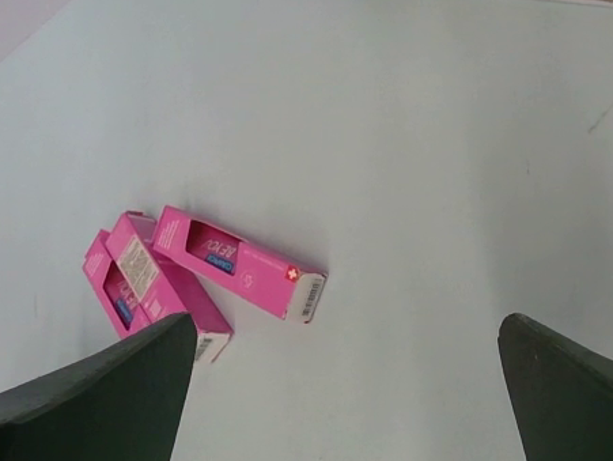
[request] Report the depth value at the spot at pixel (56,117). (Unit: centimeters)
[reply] 67.9 cm
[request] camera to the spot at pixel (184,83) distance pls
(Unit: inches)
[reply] 20.8 in
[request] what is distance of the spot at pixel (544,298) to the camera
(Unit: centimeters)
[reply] 28.0 cm
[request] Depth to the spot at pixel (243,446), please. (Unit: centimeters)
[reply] 39.2 cm
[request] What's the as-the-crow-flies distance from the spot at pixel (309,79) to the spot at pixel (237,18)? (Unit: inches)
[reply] 4.8 in
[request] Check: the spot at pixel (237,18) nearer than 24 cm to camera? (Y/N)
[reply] N
